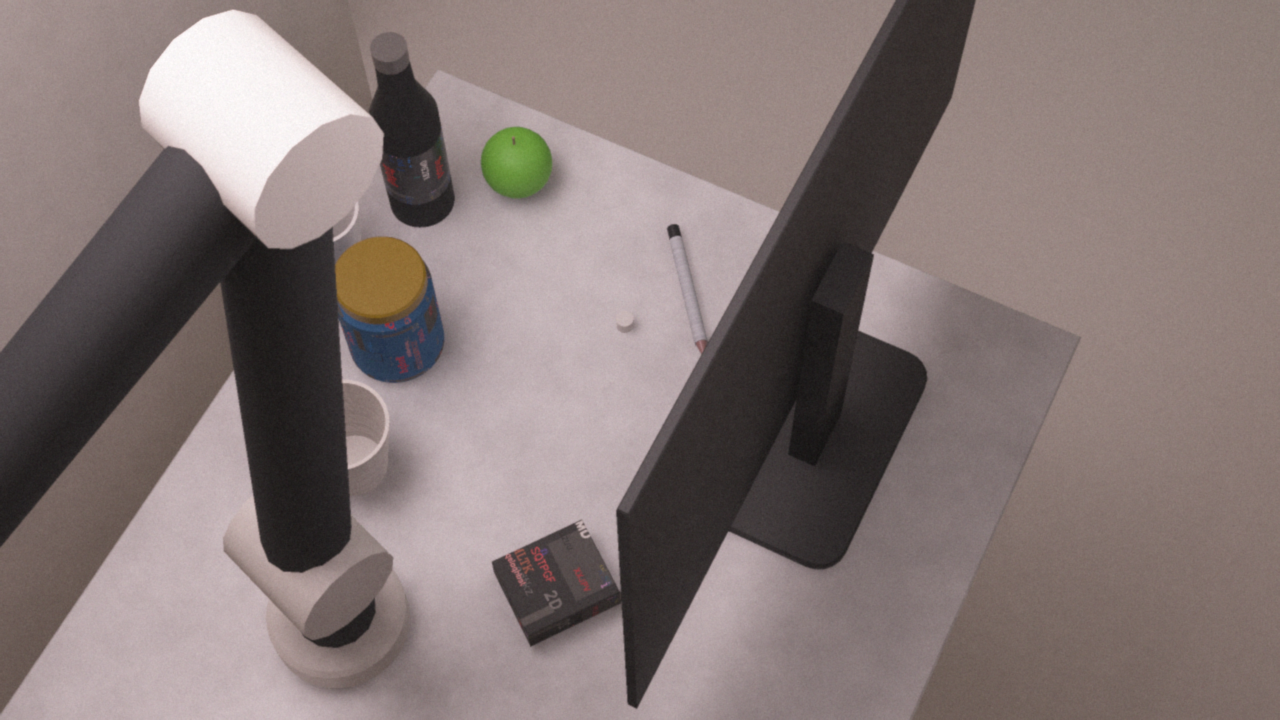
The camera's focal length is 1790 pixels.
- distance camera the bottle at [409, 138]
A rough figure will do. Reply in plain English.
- It's about 1.5 m away.
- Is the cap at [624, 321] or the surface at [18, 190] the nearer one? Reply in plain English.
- It looks like the surface at [18, 190] is nearer.
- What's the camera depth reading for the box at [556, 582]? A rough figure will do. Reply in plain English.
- I'd say 1.5 m.
